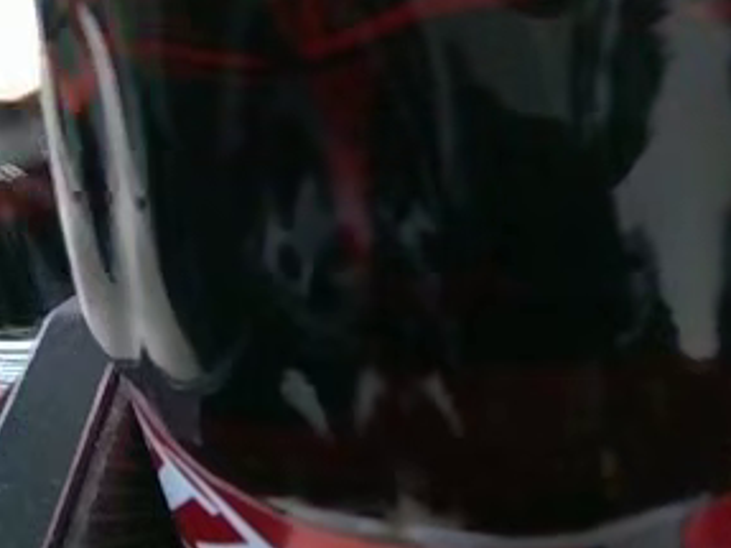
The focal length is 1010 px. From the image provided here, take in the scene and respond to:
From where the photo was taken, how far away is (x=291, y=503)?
57 millimetres

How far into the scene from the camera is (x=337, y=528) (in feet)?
0.184

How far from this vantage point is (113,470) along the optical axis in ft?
0.209

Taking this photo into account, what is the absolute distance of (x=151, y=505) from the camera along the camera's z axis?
7.0cm

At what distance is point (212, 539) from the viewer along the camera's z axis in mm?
63

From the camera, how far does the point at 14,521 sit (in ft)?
0.195

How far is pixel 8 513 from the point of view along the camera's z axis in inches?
2.36

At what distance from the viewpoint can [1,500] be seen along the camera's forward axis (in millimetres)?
61
